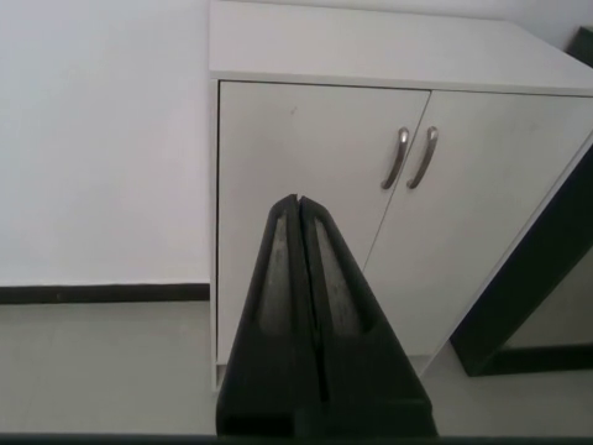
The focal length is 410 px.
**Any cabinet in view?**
yes

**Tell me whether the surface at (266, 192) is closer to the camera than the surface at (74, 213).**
yes

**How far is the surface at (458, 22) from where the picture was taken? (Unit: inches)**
24.4in

